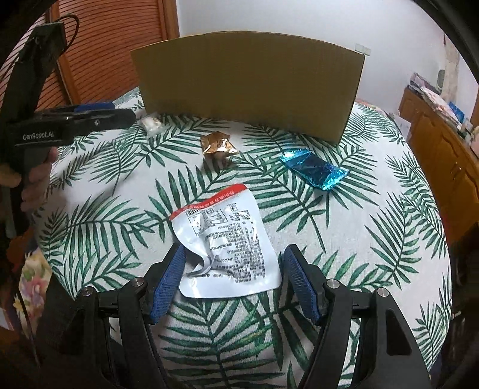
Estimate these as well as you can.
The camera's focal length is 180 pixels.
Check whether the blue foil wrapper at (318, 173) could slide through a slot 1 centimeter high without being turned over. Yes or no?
No
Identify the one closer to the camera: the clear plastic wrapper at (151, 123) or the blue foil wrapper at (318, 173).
The blue foil wrapper
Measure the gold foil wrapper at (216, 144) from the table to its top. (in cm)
~1.9 centimeters
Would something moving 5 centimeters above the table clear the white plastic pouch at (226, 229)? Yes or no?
Yes
